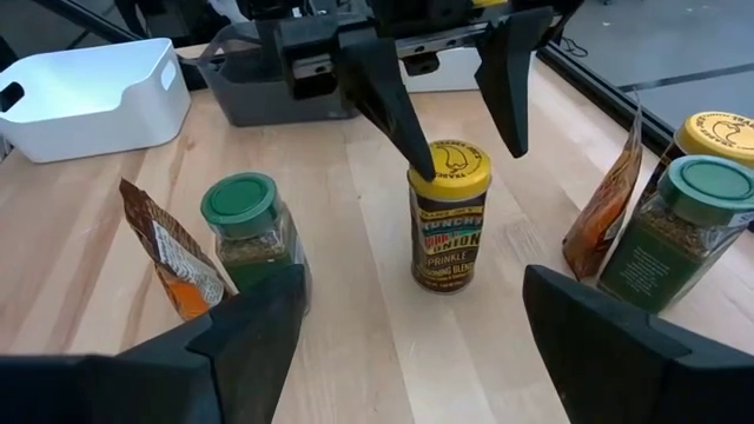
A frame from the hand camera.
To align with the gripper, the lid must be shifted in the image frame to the left.
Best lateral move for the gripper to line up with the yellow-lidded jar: right.
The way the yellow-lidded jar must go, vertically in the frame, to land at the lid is up.
